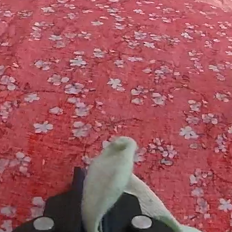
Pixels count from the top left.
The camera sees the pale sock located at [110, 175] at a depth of 9.8 centimeters.
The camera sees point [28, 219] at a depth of 11.0 centimeters.
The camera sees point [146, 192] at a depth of 12.6 centimeters.
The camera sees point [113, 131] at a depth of 15.6 centimeters.
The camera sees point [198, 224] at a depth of 12.7 centimeters.
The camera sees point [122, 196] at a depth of 9.7 centimeters.
